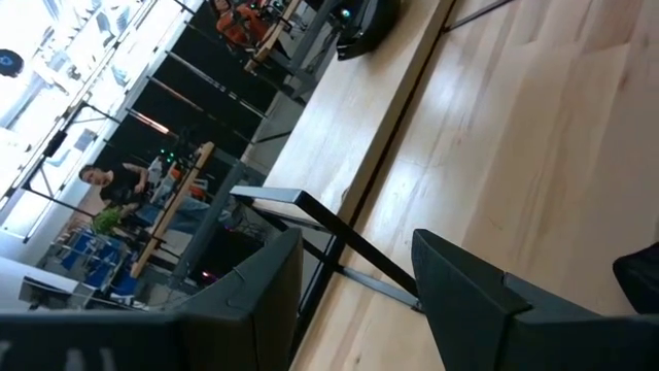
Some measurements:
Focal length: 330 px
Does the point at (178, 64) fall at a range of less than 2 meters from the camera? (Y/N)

N

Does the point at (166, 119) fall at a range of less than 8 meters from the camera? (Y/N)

Y

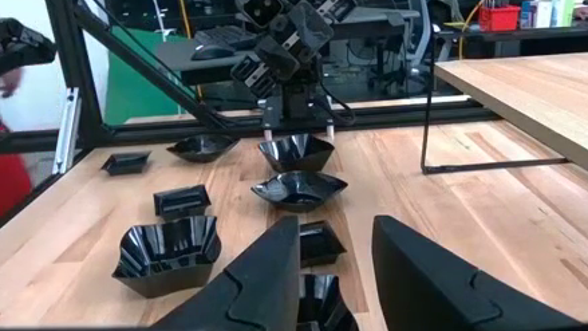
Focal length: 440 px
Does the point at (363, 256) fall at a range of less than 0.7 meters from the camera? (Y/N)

Y

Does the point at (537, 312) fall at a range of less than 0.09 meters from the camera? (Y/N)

Y

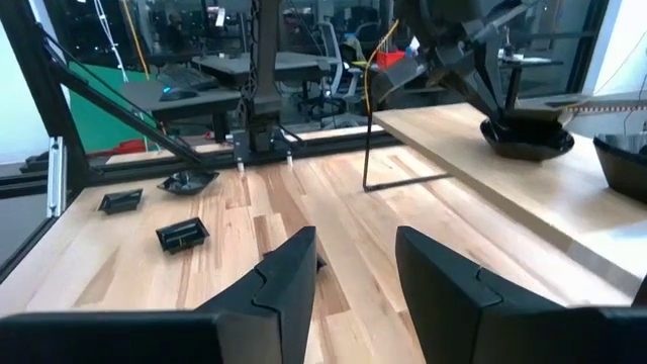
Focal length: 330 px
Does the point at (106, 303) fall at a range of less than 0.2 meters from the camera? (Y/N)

N

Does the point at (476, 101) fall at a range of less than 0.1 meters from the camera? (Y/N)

N

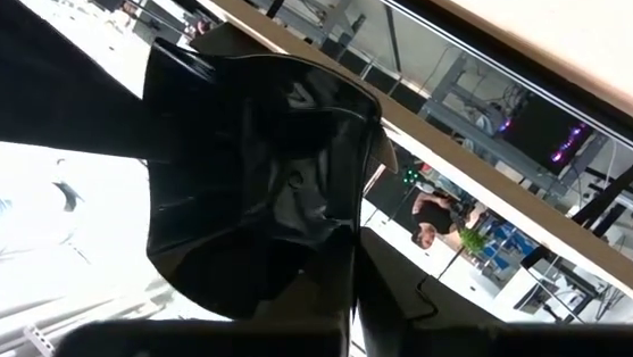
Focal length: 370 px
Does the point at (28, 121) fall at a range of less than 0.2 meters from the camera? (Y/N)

Y

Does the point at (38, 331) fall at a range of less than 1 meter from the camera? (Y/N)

N

